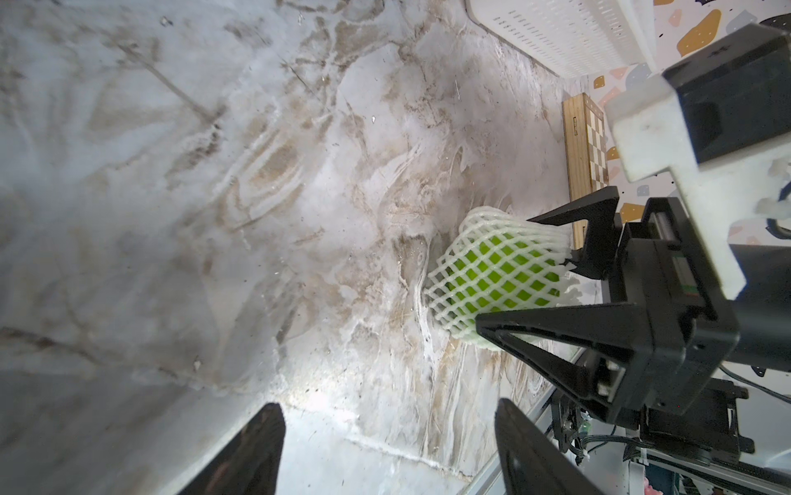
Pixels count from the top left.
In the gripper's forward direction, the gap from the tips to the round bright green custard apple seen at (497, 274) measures 9.0 cm.
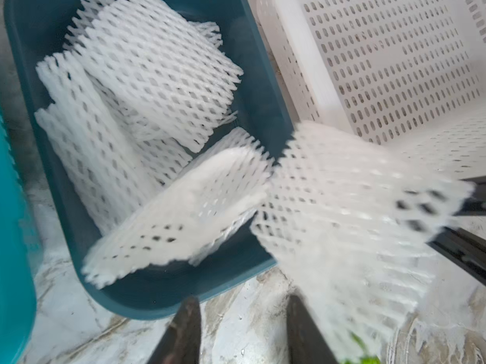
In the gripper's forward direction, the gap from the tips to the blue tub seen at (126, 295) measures 5.3 cm.
